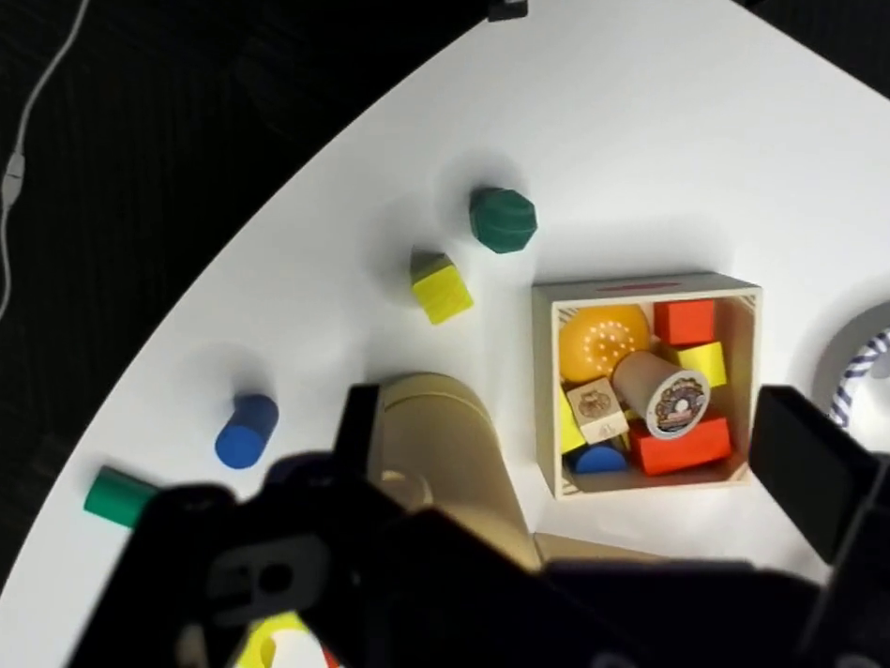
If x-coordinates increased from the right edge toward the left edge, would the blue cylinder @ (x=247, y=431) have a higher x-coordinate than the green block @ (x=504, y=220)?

Yes.

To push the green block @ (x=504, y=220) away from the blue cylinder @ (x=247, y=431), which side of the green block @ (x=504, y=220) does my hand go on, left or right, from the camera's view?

Left.

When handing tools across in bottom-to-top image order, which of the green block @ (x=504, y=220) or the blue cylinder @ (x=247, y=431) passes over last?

The green block.

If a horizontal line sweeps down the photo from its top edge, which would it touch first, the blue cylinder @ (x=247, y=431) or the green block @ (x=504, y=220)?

The green block.

